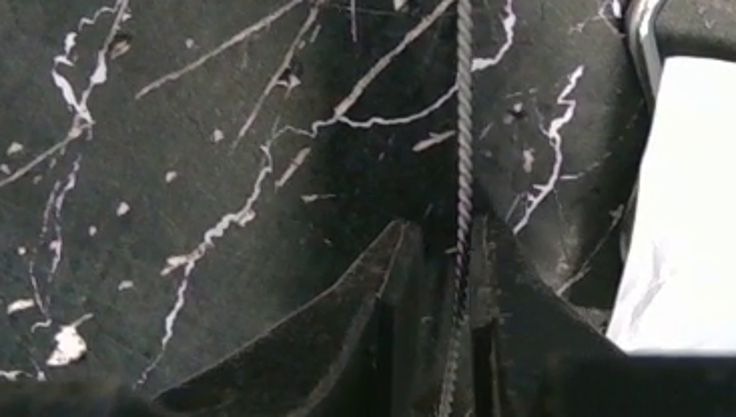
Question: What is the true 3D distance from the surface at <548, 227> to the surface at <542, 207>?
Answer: 0.004 m

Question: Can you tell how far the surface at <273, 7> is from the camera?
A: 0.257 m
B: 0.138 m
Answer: B: 0.138 m

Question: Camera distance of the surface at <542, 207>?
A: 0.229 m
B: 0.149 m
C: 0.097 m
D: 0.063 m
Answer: B: 0.149 m

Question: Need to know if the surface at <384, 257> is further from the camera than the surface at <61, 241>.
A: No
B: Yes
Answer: A: No

